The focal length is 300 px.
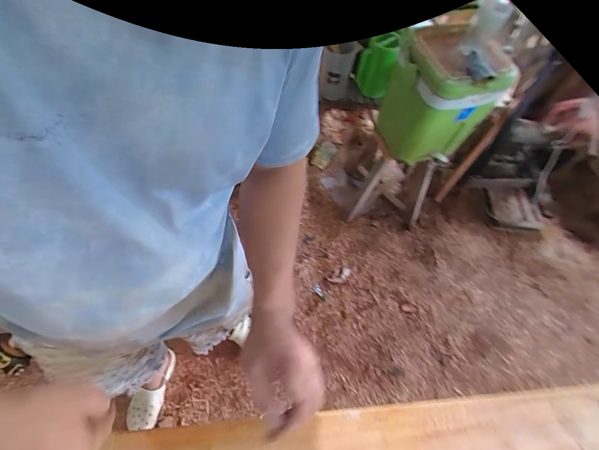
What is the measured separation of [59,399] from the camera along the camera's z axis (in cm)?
28.3

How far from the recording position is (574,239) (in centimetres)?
125.1

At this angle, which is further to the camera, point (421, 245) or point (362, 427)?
point (421, 245)

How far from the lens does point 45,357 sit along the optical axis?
470 millimetres

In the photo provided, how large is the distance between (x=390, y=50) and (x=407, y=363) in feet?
3.806

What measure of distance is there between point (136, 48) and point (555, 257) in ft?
5.700

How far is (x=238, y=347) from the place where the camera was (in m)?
1.191

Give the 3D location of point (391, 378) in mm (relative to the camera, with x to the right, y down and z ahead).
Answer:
(360, 596, 1179)

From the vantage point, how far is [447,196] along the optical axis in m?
1.435

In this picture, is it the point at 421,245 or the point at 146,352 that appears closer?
the point at 146,352

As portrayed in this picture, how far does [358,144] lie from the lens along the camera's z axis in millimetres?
1589

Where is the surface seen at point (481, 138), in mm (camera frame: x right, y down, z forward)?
(799, -378, 1332)

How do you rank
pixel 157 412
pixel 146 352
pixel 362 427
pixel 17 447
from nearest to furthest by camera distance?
pixel 17 447, pixel 362 427, pixel 146 352, pixel 157 412

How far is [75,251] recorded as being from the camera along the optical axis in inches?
9.45

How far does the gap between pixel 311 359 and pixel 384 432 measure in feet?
0.466

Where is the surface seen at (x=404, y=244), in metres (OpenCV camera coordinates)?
(0.490, 0.090, 1.406)

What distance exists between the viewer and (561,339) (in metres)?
1.215

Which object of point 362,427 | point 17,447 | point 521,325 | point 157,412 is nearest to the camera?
point 17,447

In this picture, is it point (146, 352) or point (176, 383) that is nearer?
point (146, 352)

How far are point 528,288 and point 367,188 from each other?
0.819 meters

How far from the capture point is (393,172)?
1.494m

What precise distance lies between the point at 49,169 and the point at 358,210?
1295 mm

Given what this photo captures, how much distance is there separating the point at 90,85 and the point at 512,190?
5.180 ft
